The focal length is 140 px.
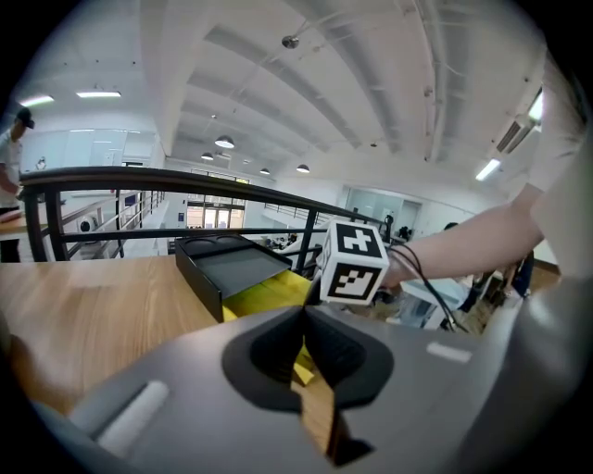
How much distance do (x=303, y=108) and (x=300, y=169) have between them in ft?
7.283

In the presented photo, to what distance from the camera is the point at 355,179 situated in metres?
5.134

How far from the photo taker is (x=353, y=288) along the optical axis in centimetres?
15.4

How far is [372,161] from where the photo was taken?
4.623 m

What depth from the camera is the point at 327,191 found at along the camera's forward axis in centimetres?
592.7

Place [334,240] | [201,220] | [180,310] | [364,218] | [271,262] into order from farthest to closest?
[201,220] → [364,218] → [271,262] → [180,310] → [334,240]

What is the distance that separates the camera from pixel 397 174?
4.183m

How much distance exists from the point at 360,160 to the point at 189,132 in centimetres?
731.8

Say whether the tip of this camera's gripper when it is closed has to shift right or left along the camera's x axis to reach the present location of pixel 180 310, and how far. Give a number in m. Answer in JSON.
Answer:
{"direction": "left", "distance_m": 0.240}

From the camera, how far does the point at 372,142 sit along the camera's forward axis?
4.244 m

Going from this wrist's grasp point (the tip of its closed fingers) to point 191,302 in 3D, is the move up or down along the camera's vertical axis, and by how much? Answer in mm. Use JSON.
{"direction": "down", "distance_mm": 84}

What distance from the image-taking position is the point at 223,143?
2996 millimetres

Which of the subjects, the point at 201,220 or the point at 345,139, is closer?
the point at 345,139

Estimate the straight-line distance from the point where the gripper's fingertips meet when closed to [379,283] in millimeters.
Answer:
93

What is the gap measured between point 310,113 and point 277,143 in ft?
7.783

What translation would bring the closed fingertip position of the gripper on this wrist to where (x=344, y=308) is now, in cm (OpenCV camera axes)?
(6.1, 5.9, 8.7)

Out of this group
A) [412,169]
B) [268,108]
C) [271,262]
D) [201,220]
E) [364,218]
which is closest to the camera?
[271,262]

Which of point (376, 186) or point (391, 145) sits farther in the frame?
point (376, 186)

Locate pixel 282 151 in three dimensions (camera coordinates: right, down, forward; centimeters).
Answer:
(-85.8, -418.3, 616.7)

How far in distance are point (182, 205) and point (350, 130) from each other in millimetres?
8339

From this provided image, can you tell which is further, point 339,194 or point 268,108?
point 339,194

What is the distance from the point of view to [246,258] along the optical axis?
340 mm

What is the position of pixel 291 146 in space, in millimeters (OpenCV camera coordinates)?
(-394, -4277, 5934)

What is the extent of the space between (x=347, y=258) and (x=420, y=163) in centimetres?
598.7

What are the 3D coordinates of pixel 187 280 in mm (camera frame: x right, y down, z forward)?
(-267, 106, 272)

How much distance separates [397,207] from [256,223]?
25.289ft

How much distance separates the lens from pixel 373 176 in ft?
15.407
